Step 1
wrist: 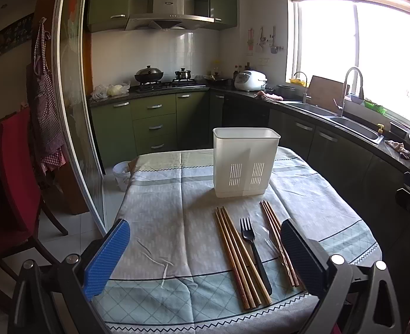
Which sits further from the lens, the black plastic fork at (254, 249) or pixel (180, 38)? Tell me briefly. Pixel (180, 38) is farther.
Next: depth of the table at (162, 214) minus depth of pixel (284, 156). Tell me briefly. -25.3cm.
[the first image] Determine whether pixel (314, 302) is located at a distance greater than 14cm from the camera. Yes
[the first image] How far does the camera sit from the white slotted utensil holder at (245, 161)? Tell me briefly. Roughly 39.2cm.
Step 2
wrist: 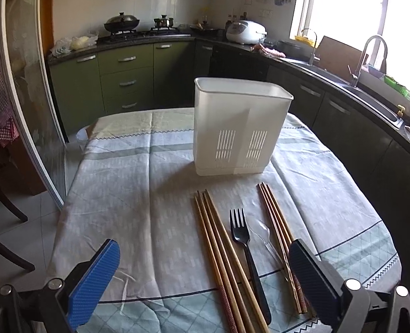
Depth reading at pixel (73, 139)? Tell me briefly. Its depth is about 159.1cm.
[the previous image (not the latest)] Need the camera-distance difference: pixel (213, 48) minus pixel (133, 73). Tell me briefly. About 29.7cm further away.
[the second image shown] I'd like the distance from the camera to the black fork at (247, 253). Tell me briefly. Approximately 25.4cm.
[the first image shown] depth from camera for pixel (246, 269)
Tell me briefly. Depth: 27.3cm.
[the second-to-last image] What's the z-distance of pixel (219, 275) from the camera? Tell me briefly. About 26.6cm.
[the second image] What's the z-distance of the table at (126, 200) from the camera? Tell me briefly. Depth: 30.6cm.
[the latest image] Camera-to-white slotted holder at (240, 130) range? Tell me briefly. 30.5cm, roughly.
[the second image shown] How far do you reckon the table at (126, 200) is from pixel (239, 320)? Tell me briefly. About 24.2cm.
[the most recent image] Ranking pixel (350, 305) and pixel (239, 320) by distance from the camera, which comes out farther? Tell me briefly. Pixel (239, 320) is the farther one.
